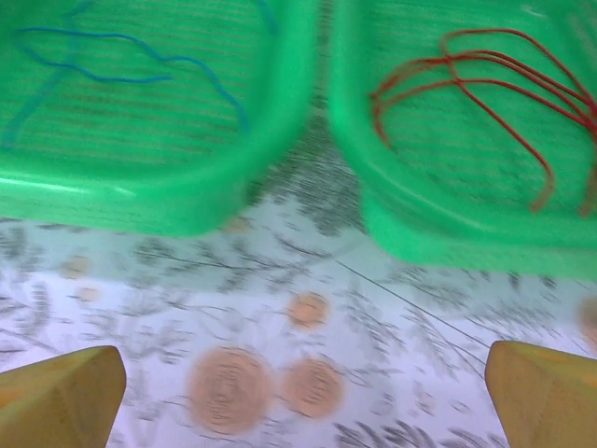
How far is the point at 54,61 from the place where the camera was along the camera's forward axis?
27.5cm

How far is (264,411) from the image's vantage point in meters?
0.170

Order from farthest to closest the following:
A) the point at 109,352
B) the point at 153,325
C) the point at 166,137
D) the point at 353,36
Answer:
1. the point at 166,137
2. the point at 153,325
3. the point at 353,36
4. the point at 109,352

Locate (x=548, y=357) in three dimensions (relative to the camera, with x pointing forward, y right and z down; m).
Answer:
(0.080, 0.055, 0.030)

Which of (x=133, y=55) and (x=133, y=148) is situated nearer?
(x=133, y=148)

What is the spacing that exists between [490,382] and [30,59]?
35.3 cm

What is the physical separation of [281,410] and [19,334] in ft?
0.438

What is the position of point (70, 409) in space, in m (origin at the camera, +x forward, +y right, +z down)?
(0.074, -0.047, 0.038)

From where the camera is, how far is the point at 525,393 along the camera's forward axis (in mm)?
79

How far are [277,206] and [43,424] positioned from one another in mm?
172

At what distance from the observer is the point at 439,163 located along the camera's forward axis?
0.255 meters

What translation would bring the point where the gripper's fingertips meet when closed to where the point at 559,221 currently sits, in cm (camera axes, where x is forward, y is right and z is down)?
(2.5, 8.4, -3.6)

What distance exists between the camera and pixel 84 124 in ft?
0.804

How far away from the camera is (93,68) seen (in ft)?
0.900

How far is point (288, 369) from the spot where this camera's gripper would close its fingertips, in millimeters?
95

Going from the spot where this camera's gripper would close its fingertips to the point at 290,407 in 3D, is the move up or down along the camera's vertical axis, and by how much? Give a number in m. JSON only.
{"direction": "down", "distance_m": 0.051}

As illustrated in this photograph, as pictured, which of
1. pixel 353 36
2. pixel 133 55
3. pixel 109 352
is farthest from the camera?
pixel 133 55

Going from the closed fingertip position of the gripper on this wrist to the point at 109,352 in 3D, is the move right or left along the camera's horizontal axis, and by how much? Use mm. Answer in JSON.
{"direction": "left", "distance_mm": 48}

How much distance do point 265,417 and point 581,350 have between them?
0.574 ft

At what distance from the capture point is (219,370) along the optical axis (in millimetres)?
177

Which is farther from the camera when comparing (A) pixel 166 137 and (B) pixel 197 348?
(A) pixel 166 137

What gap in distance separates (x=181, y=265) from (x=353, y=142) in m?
0.124

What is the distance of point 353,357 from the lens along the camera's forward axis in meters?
0.186

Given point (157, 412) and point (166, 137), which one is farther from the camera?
point (166, 137)

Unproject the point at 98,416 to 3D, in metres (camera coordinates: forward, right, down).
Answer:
(0.083, -0.047, 0.045)

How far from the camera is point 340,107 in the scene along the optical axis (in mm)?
138

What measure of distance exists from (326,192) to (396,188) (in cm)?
11.6
